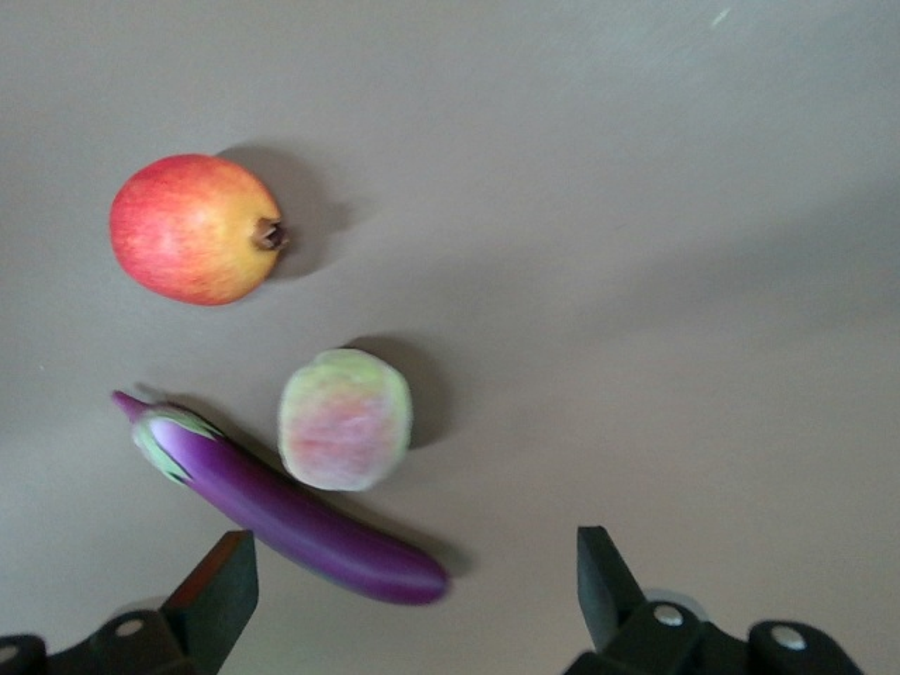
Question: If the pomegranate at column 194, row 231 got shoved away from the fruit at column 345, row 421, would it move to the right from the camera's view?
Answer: no

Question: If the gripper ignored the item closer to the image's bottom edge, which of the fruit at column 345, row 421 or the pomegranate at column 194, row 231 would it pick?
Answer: the pomegranate

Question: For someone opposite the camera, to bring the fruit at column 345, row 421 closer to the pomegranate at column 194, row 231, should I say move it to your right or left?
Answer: right

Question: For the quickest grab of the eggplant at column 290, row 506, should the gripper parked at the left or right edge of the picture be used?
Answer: left

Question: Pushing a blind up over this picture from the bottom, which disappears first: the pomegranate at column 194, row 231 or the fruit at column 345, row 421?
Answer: the fruit

